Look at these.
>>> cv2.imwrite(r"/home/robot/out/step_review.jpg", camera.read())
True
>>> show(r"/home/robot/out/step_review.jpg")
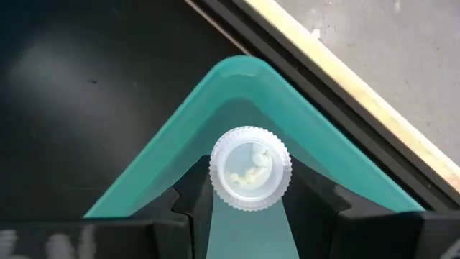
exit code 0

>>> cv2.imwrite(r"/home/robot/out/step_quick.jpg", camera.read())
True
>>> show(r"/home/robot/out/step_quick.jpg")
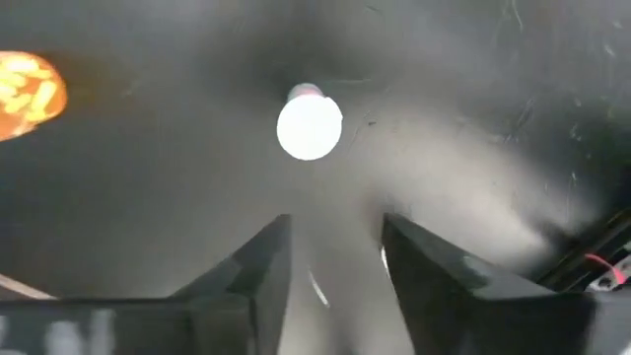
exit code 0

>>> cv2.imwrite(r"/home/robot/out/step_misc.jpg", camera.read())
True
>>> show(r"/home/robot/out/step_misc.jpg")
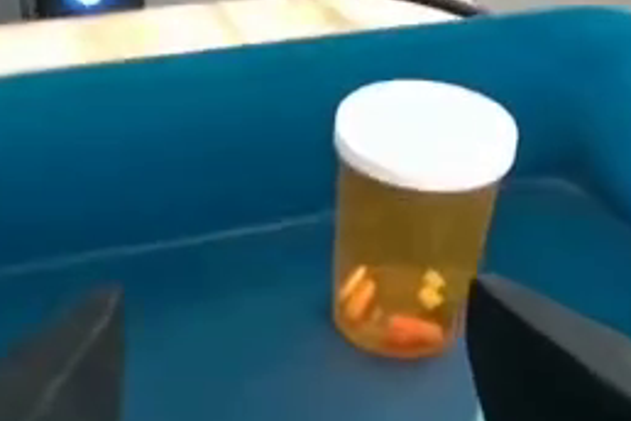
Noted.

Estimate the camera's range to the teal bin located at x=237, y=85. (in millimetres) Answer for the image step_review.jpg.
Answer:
Approximately 158 millimetres.
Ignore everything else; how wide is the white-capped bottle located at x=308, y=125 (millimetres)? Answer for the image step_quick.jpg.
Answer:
I'd say 26 millimetres.
